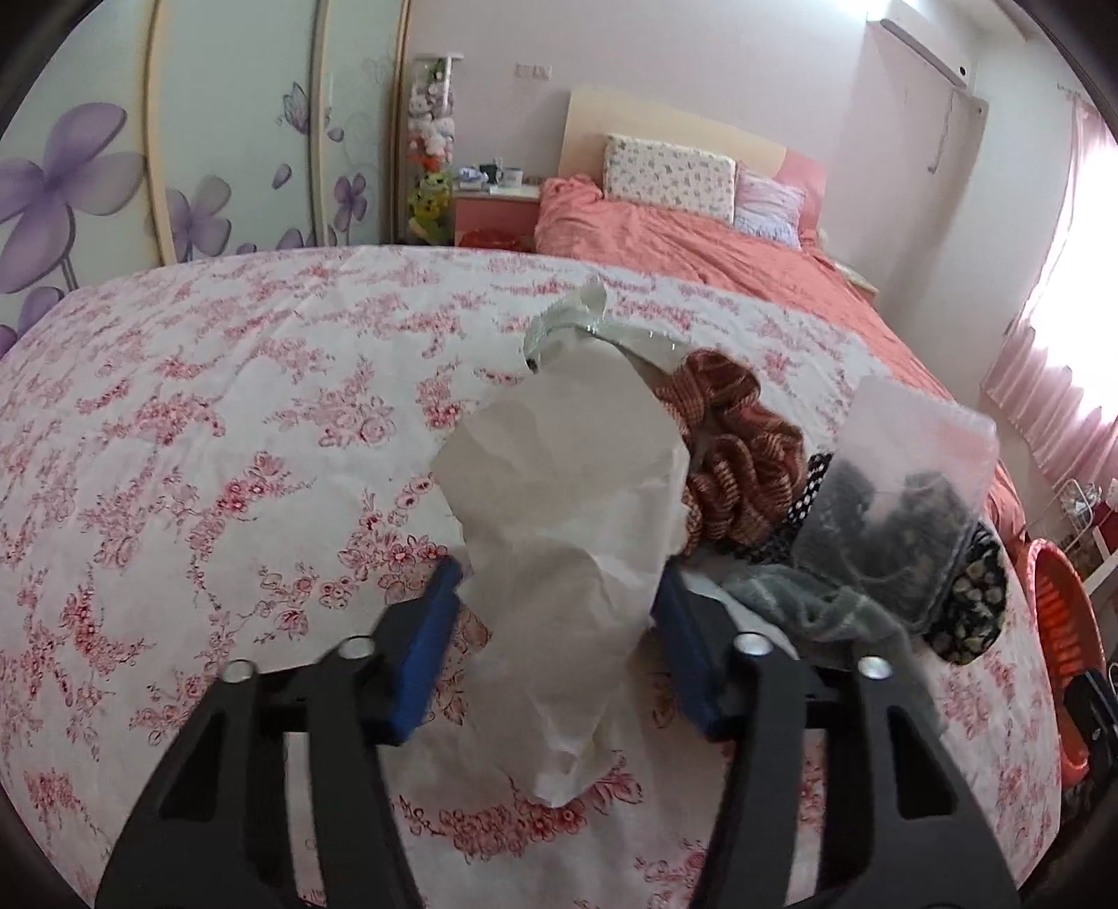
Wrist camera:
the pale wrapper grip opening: 5.0 cm
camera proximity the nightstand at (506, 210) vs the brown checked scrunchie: the brown checked scrunchie
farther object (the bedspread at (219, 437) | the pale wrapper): the bedspread
